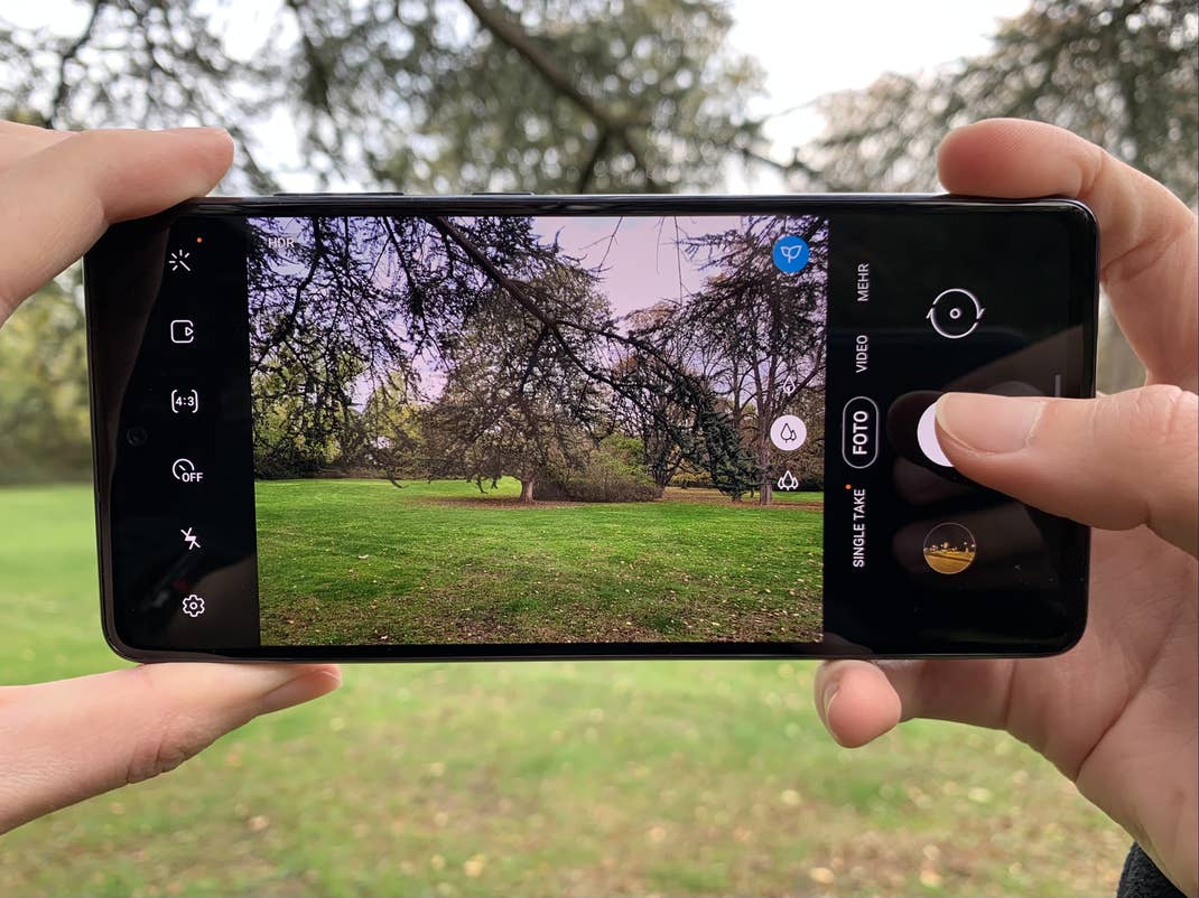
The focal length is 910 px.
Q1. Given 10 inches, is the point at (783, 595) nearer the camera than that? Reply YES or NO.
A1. YES

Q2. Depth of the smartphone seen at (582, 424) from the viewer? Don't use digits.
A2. Six inches

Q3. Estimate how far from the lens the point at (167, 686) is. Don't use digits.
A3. Five inches

